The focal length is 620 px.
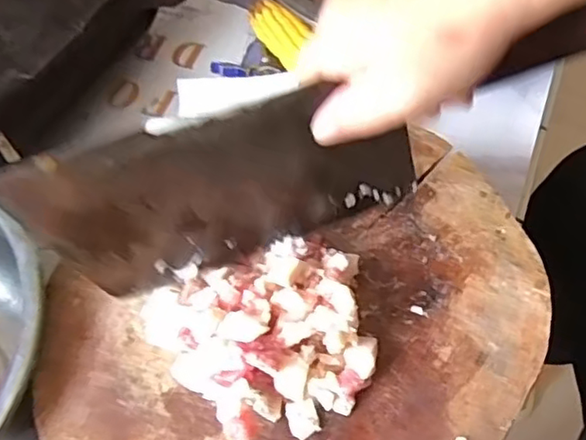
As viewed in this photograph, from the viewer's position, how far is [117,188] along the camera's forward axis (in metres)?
0.320

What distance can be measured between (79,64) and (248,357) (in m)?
0.361

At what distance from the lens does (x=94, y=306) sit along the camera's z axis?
0.417 meters

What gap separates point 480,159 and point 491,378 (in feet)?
0.802

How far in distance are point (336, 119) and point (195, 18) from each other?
43.7 centimetres

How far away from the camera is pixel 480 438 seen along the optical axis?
0.317 metres

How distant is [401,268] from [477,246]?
0.051 m

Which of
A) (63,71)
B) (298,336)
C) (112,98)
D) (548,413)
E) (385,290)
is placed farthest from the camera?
(548,413)

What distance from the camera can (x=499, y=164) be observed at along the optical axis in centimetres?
52.0

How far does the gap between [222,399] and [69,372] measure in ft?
0.363

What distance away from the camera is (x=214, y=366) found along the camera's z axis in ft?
1.131

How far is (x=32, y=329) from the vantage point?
0.395 m

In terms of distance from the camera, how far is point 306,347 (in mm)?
345

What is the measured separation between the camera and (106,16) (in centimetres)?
59.7

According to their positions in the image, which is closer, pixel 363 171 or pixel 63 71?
pixel 363 171

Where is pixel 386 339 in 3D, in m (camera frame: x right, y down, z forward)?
(0.057, 0.072, 0.361)

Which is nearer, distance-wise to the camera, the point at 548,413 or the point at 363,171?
the point at 363,171

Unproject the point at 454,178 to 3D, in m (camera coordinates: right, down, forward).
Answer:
(0.111, -0.027, 0.414)

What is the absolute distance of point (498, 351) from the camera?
13.46 inches

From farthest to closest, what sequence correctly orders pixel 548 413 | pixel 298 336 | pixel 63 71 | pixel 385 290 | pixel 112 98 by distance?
pixel 548 413
pixel 112 98
pixel 63 71
pixel 385 290
pixel 298 336

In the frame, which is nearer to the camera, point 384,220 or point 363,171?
point 363,171

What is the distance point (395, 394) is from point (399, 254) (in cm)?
9.3

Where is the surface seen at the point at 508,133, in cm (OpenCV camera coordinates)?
(19.0, -7.4, 53.0)
